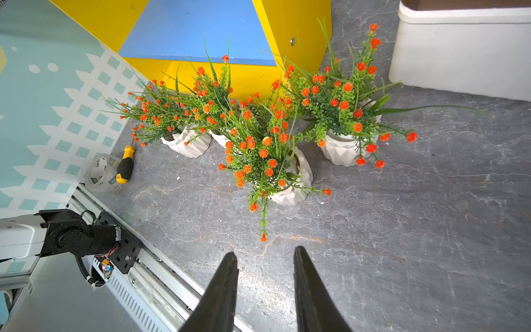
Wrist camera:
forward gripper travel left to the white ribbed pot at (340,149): 19 cm.
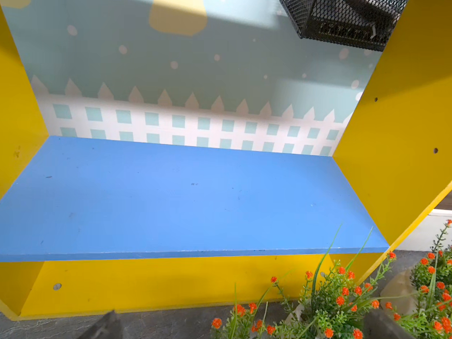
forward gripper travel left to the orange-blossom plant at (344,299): 11 cm.
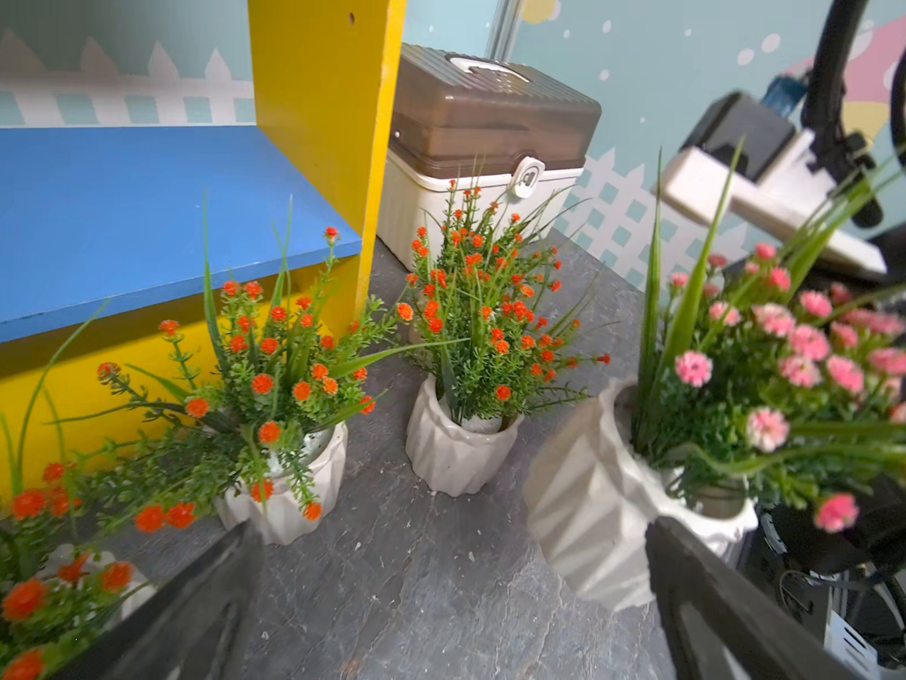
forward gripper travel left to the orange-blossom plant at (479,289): 17 cm.
